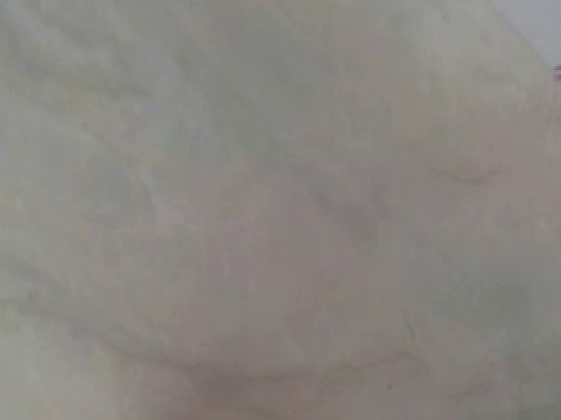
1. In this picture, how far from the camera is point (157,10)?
about 37.2 cm
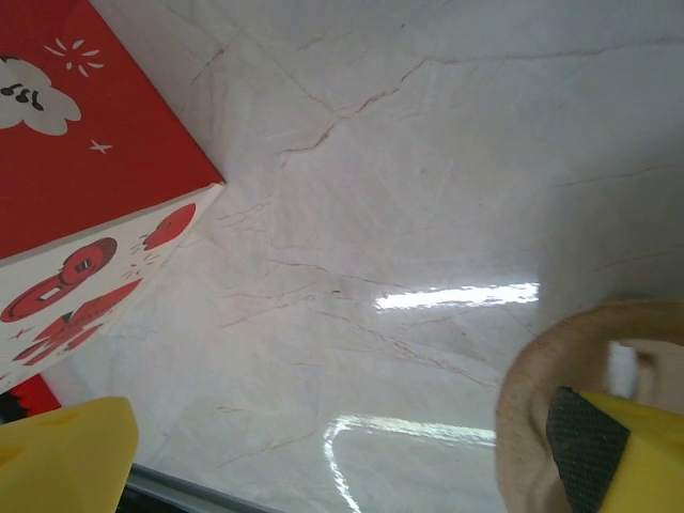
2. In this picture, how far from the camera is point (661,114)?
about 10.4 cm
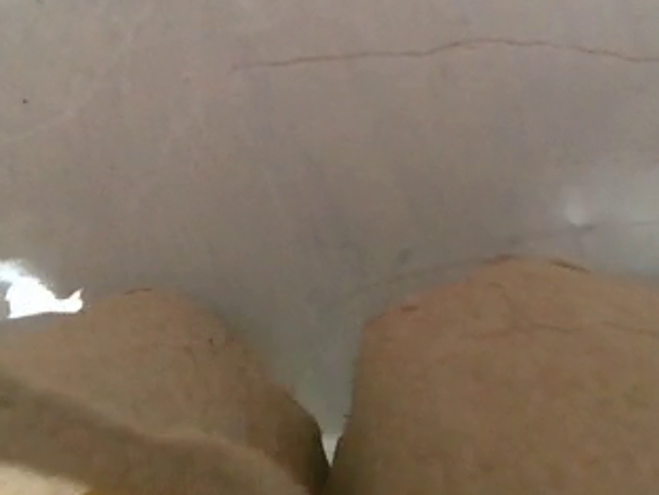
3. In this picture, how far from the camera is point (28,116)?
about 8.3 cm
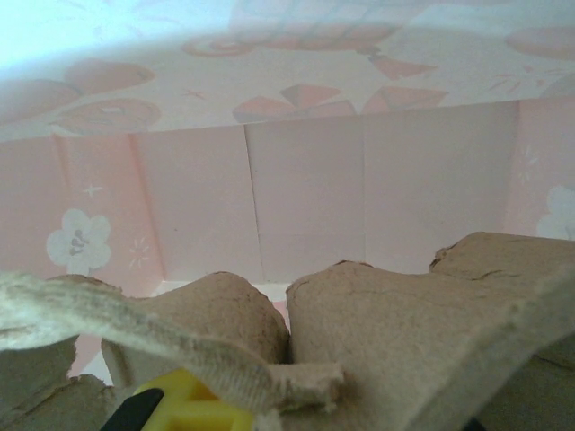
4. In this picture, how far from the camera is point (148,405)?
about 6.4 cm
